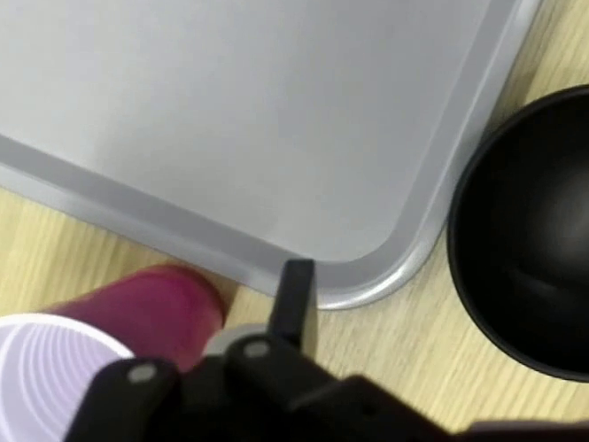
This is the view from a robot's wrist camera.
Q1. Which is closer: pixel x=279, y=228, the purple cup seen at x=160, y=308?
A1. The purple cup seen at x=160, y=308

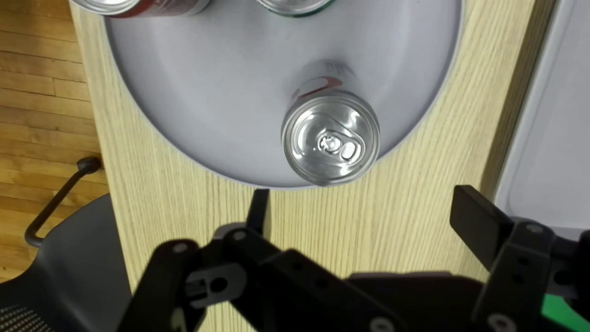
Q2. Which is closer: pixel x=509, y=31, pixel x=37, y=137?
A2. Pixel x=509, y=31

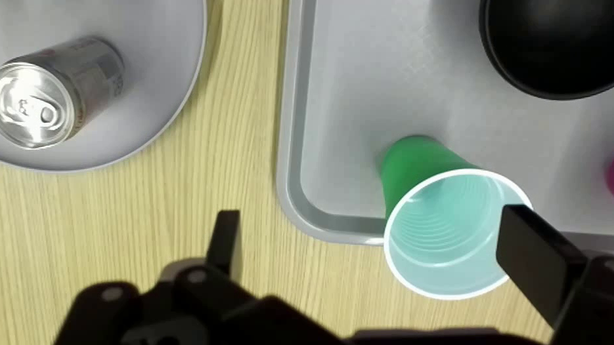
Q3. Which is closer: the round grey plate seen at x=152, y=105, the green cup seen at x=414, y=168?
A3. The green cup

